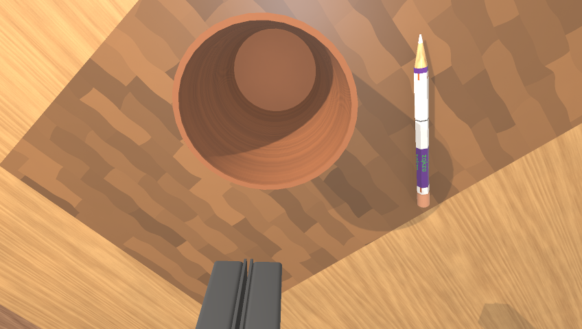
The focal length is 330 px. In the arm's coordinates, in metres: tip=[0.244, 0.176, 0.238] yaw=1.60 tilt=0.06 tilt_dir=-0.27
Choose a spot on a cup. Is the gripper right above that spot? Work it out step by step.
Cup: pixel (265, 101)
Where the gripper would land: (277, 104)
Error right in the picture ≈ -0.010 m
Error up in the picture ≈ 0.001 m
Picture right, in the arm's axes = (cos(yaw), sin(yaw)) = (cos(1.60), sin(1.60)) = (-0.029, 1.000)
Picture up, in the arm's axes = (-sin(yaw), cos(yaw)) = (-1.000, -0.029)
Move = error right × picture right + error up × picture up = -0.010 × (-0.029, 1.000) + 0.001 × (-1.000, -0.029) = (-0.001, -0.010) m
New position = tip + move = (0.244, 0.176) + (-0.001, -0.010) = (0.243, 0.166) m
Length of the move = √((-0.001)² + (-0.010)²) = 0.010 m
Lined up (within 0.02 m)? 0.010 < 0.02, so yes
